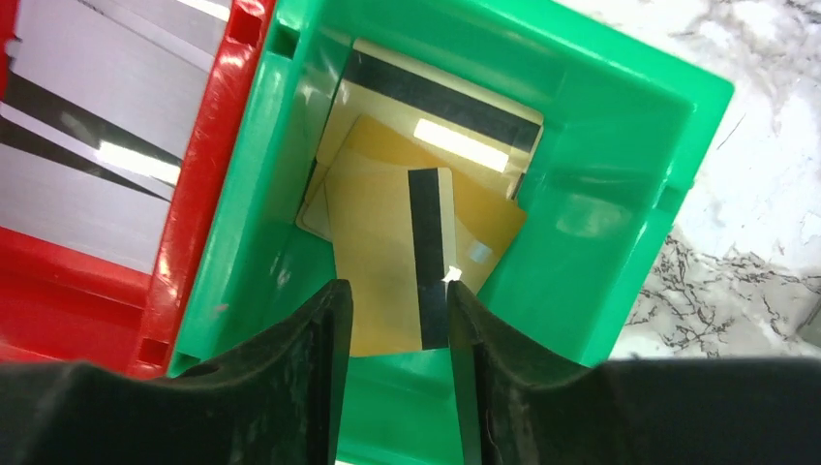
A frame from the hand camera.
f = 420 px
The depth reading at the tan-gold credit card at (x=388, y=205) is 18.1cm.
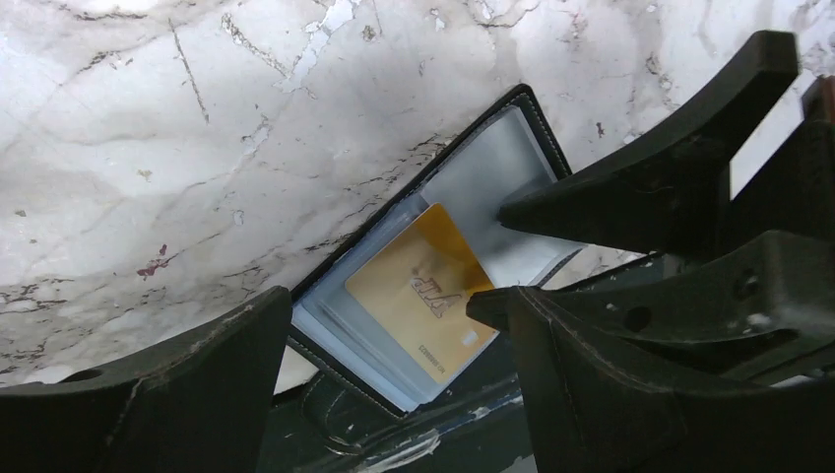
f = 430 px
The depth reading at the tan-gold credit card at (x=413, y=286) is 19.3cm.
